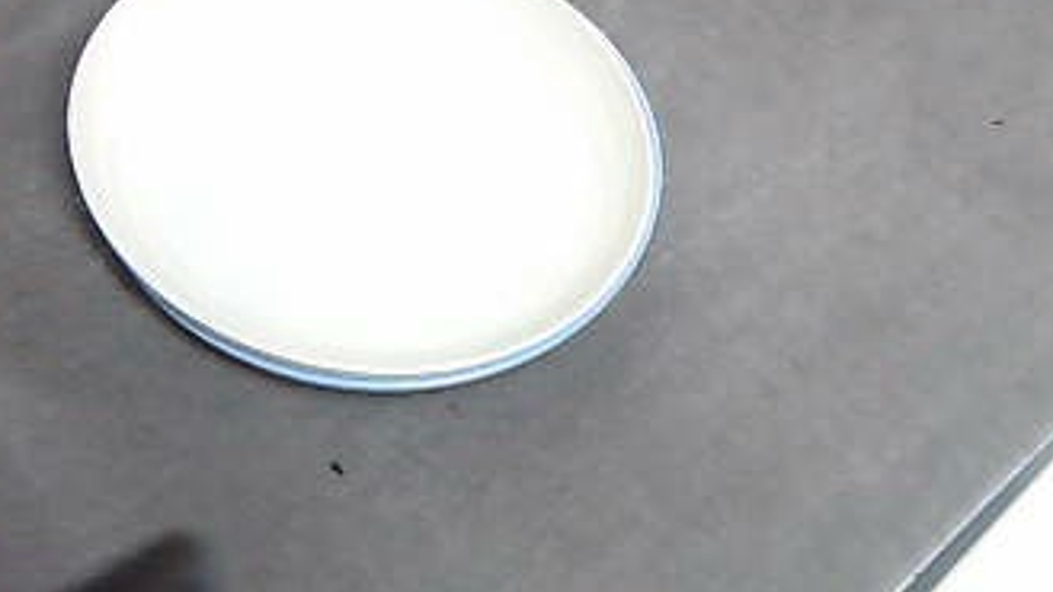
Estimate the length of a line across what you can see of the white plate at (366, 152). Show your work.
Actual size: about 20.6 cm
Opposite edges: (72, 155), (657, 155)
Size in the image = 657 - 72 = 585 px
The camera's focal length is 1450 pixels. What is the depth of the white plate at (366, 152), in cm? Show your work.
Depth = focal length * actual size / size in the image = 1450 * 20.6 / 585 = 51.1 cm
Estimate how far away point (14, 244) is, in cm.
49.9
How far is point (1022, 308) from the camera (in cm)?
57.4
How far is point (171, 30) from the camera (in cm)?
53.1
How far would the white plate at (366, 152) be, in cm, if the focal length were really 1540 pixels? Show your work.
Depth = focal length * actual size / size in the image = 1540 * 20.6 / 585 = 54.2 cm
